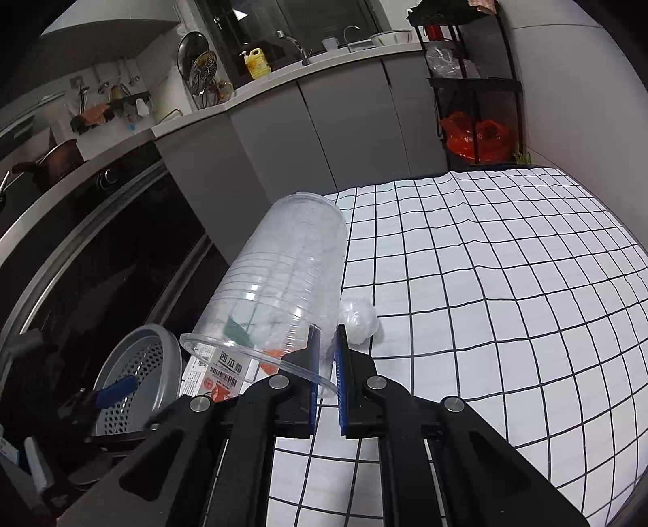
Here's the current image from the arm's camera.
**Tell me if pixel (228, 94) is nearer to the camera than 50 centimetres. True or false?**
false

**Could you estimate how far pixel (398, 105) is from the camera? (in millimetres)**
806

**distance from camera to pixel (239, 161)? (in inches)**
38.7

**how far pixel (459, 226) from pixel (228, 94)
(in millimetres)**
1652

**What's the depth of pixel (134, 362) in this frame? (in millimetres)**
359

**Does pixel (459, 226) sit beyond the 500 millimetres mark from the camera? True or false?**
false

